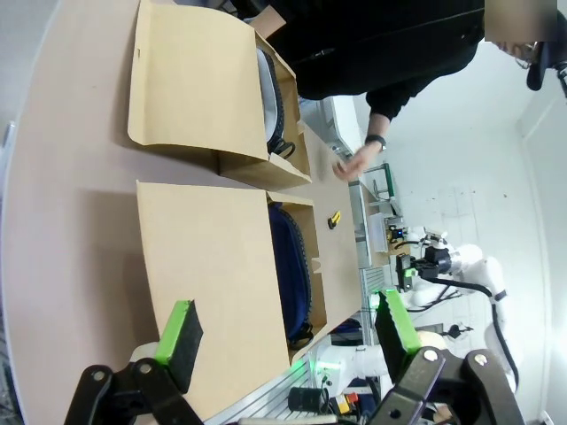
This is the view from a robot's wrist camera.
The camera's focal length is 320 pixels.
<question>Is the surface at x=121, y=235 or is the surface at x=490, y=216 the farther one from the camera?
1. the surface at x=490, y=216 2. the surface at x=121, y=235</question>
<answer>1. the surface at x=490, y=216</answer>
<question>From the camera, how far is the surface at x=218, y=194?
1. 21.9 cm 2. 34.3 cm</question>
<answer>2. 34.3 cm</answer>
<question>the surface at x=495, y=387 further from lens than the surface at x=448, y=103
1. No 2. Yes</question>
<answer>1. No</answer>
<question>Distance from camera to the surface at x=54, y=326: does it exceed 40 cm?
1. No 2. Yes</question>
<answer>1. No</answer>
